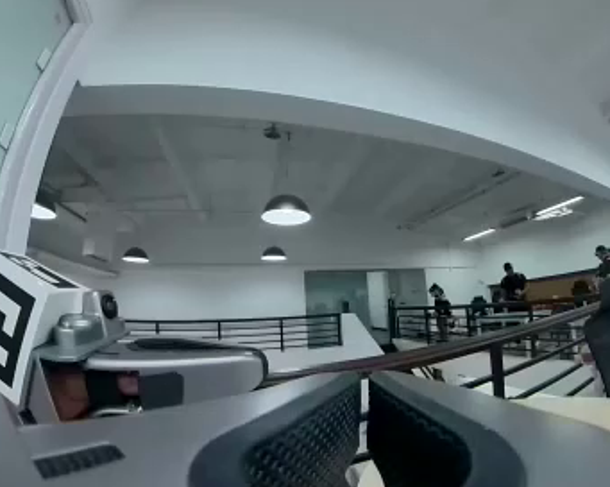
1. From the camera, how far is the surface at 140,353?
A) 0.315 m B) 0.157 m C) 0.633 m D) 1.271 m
B
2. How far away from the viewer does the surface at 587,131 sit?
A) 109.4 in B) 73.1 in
B
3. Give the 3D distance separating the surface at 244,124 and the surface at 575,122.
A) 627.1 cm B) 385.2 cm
B
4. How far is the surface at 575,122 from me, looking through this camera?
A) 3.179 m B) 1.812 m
B
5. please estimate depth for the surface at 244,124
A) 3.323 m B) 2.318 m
A
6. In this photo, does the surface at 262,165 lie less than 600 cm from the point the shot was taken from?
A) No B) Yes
B
